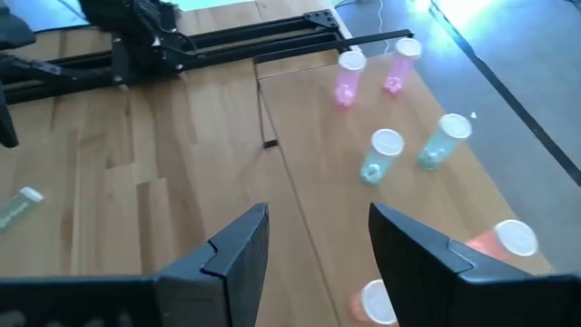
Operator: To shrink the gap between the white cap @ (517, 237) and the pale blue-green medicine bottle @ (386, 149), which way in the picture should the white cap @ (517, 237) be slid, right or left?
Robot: left
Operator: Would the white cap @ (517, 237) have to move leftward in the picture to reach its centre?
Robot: yes
